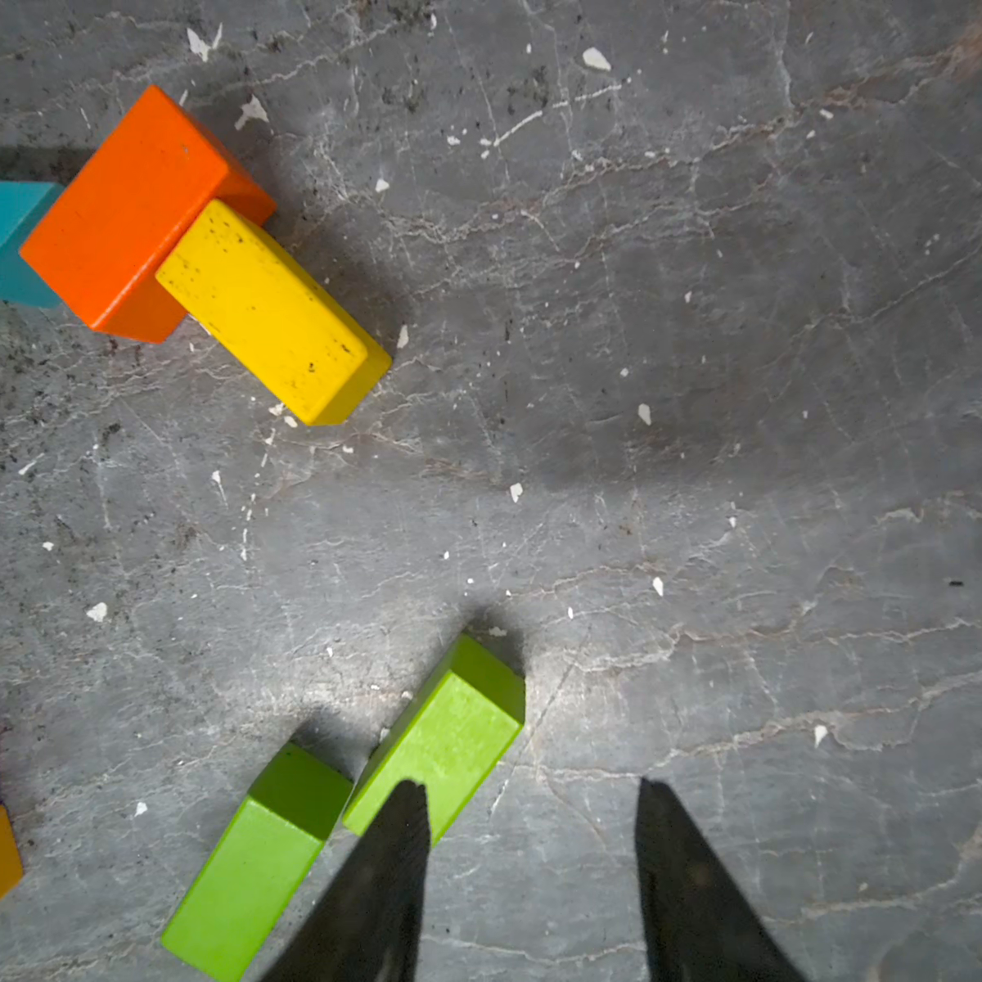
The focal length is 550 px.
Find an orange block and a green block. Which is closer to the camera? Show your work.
Orange block: at (161, 168), depth ≈ 15.1 cm
Green block: at (265, 853), depth ≈ 17.6 cm
Compare the depths: 15.1 < 17.6
Answer: orange block
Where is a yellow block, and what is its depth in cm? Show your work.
Pixel: (232, 277)
Opposite edges: (234, 354), (311, 277)
Size in the image = sqrt((311 - 234)^2 + (354 - 277)^2) = 109 px
Real size ≈ 3.0 cm
Distance = focal length * real size / size in the image = 550 * 3.0 / 109 = 15.1 cm
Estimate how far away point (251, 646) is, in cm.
19.9
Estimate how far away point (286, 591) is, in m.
0.196
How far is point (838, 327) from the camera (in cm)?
18.4
